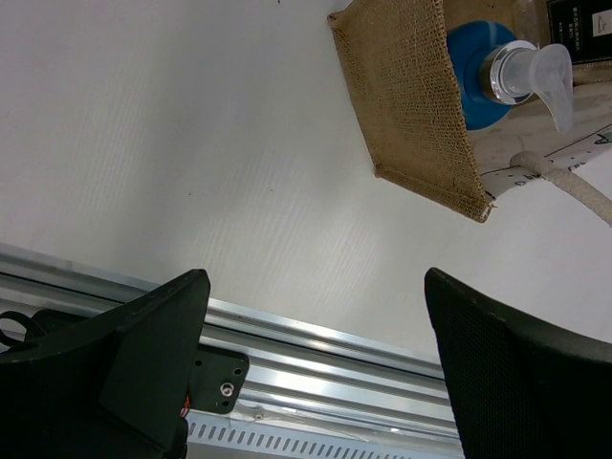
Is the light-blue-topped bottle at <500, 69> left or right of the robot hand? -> Right.
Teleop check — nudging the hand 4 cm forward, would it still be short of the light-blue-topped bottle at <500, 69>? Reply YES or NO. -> YES.
